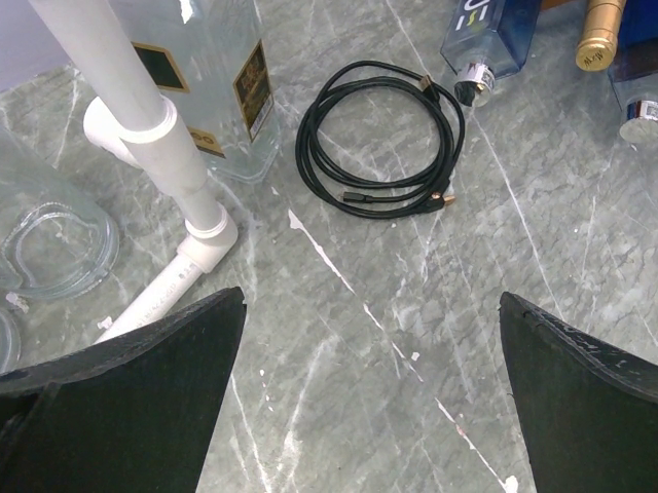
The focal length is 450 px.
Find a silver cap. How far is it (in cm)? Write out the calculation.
Pixel: (645, 115)
Edges: (636, 143), (649, 101)
Apparent size = sqrt((649 - 636)**2 + (143 - 101)**2) = 44 px
True size ~ 3.8 cm
Distance from the camera = focal length * true size / apparent size = 450 * 3.8 / 44 = 38.9 cm
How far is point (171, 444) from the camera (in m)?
0.10
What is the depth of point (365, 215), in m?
0.41
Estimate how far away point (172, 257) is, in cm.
39.1
